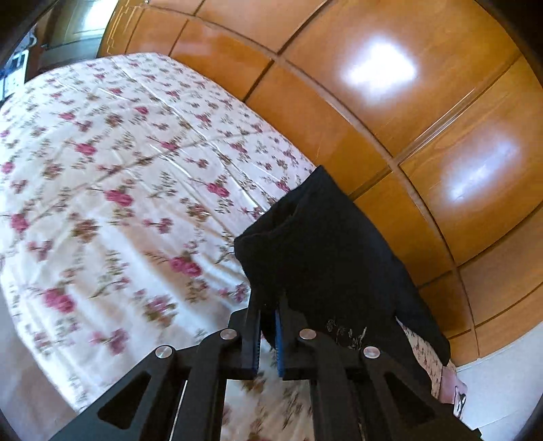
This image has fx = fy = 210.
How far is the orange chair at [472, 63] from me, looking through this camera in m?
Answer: Not in view.
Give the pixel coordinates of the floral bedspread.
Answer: [112, 190]
